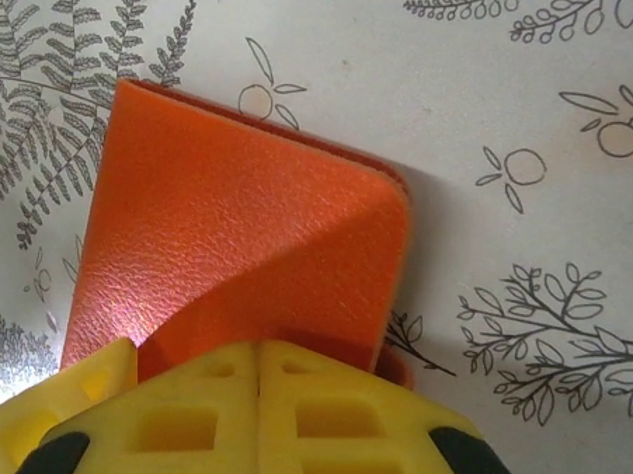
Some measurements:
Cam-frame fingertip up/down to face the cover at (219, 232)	up
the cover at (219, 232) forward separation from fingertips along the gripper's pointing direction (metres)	0.02
